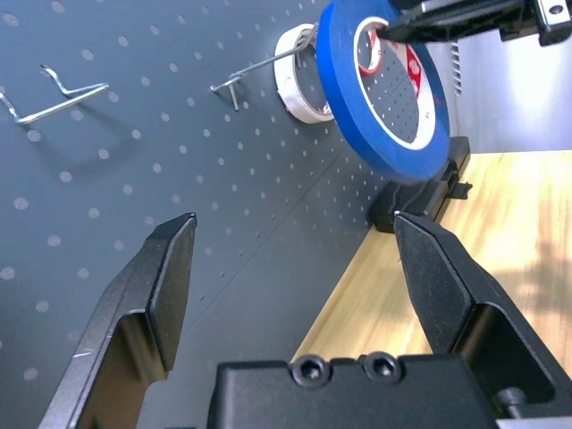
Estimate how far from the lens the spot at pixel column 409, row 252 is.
0.118 meters.
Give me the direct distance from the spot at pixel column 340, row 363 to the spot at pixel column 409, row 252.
0.066 meters.
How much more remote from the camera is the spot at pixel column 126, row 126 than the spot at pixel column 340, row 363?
0.146 meters.
